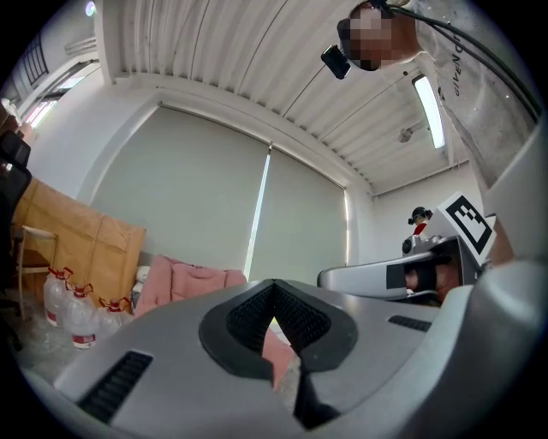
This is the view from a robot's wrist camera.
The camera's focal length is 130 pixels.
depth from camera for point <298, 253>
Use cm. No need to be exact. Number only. 148
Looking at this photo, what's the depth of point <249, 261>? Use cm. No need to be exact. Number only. 119
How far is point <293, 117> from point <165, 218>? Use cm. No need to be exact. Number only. 198
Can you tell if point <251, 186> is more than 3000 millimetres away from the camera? no
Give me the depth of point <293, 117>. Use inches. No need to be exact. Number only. 62
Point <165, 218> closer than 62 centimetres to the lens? no
